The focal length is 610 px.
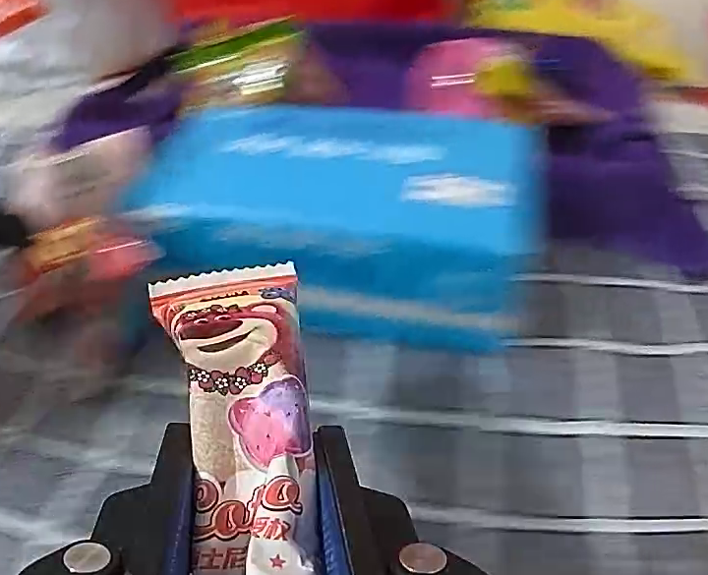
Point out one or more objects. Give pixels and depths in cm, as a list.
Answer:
- long pink-and-white bear-print snack stick (243, 505): 9.5 cm

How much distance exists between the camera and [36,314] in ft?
0.825

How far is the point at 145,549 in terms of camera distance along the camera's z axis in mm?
75

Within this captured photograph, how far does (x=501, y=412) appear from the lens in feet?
0.669

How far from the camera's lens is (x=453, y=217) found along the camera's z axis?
196 millimetres

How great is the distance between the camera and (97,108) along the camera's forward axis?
35.8 cm

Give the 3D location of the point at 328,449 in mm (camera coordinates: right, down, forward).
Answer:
(-4, 29, 106)

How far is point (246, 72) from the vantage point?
1.008 feet

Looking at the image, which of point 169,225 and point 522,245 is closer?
point 522,245

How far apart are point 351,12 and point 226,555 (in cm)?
44.5

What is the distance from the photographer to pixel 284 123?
24.6 cm

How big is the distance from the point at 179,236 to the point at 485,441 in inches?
5.23

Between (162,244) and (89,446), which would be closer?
(89,446)

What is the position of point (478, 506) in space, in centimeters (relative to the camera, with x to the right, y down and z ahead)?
(4.0, 6.7, 17.6)

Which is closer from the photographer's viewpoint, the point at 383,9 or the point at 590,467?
the point at 590,467

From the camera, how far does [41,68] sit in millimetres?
488

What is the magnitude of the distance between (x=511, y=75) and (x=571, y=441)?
17.8 centimetres

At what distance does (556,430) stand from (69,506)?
6.47 inches
